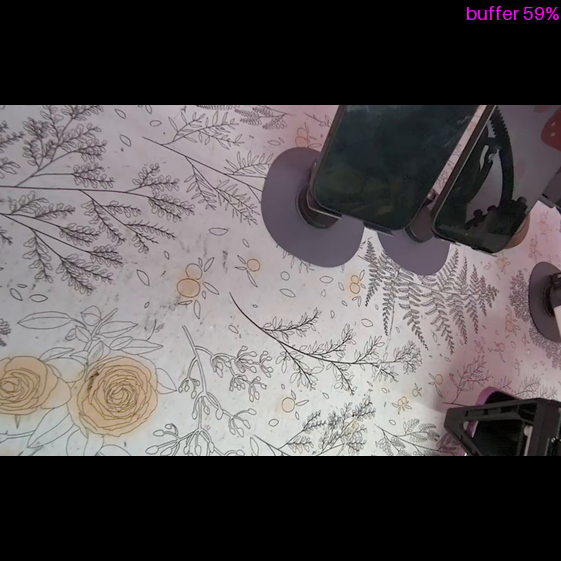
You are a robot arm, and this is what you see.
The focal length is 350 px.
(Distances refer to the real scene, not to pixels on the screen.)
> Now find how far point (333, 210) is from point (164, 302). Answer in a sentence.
My estimate is 11.1 cm.
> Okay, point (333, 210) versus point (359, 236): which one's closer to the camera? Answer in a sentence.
I'd say point (333, 210).
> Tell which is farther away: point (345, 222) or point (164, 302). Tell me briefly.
Looks like point (345, 222).
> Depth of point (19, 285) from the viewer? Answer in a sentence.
I'd say 20.6 cm.
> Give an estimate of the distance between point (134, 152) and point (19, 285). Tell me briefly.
9.0 cm or so.
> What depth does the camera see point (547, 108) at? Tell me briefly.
Roughly 18.5 cm.
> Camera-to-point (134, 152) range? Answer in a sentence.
Point (134, 152) sits about 23.4 cm away.
